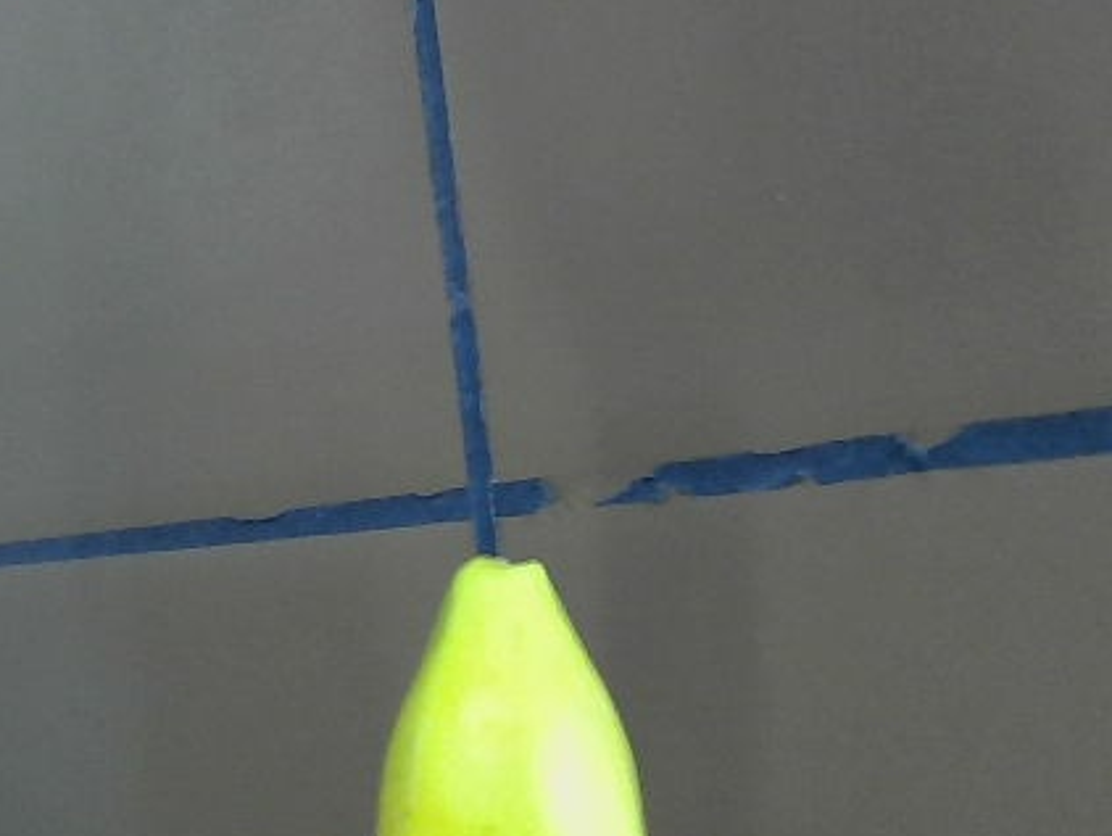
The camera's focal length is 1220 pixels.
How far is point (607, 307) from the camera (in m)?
0.34
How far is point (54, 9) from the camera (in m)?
0.55
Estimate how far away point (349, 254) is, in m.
0.41
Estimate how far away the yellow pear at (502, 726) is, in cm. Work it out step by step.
Physical size ≈ 2.5 cm
Endpoints: (396, 726), (620, 726)
Size in the image = 620 - 396 = 224 px
Distance from the camera = focal length × physical size / size in the image = 1220 × 2.5 / 224 = 13.6 cm
